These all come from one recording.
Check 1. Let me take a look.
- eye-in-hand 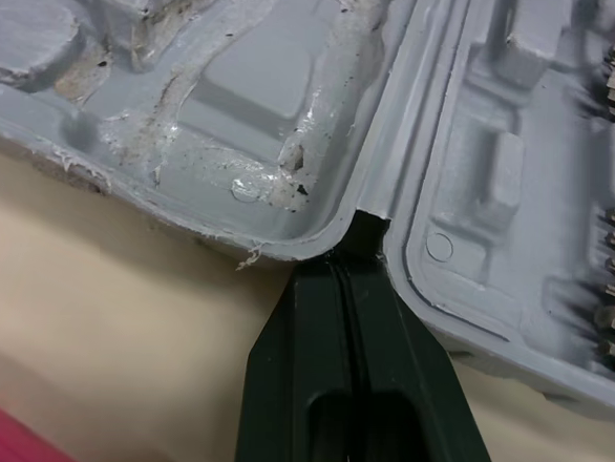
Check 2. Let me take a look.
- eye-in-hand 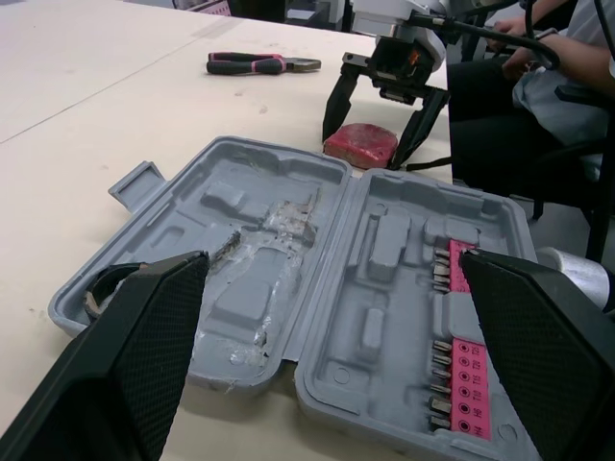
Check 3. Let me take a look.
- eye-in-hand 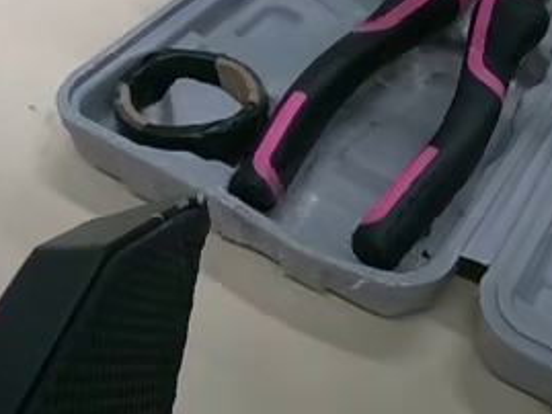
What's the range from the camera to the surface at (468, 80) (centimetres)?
Approx. 21.6 centimetres

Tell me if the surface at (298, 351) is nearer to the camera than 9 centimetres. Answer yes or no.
No

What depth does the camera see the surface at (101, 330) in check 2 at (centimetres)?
Approx. 6.2 centimetres

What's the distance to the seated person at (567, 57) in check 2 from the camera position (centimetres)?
Approx. 81.6 centimetres

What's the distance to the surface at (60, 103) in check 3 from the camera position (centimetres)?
Approx. 23.4 centimetres

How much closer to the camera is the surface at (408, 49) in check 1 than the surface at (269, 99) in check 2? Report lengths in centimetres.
34.5 centimetres

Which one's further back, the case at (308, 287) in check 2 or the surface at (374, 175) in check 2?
The surface at (374, 175) in check 2

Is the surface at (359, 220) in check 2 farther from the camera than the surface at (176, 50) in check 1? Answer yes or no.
Yes

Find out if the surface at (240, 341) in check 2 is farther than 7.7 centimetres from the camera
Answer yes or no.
Yes

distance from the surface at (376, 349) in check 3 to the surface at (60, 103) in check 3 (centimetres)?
Approx. 11.0 centimetres

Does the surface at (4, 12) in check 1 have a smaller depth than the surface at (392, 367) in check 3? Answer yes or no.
Yes

